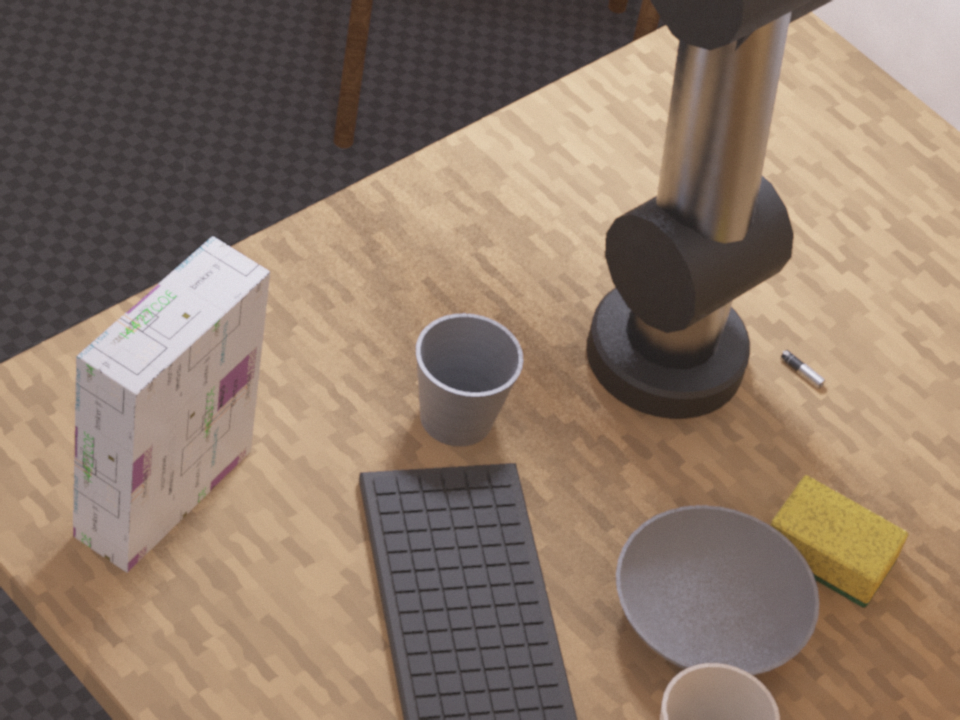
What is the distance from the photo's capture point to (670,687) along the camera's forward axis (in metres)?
1.73

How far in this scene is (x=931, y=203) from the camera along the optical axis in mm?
2257

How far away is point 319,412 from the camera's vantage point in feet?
6.54

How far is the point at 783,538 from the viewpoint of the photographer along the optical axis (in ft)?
6.32

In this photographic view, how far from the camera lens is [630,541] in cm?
190.3

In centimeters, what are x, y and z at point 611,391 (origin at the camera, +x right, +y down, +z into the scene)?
(11.1, 2.7, 204.2)

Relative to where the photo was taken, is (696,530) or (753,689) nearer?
(753,689)

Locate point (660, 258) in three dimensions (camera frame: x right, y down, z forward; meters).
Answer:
(0.144, -0.081, 1.925)

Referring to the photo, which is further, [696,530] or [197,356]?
[696,530]

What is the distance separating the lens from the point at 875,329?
7.028 feet

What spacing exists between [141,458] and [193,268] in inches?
5.72

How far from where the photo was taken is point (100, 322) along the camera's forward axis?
2.02m

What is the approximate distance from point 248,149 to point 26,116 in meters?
0.31

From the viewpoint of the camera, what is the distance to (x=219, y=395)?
6.018 feet

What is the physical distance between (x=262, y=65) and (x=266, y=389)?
156.8 cm

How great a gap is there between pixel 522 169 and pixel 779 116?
0.27m
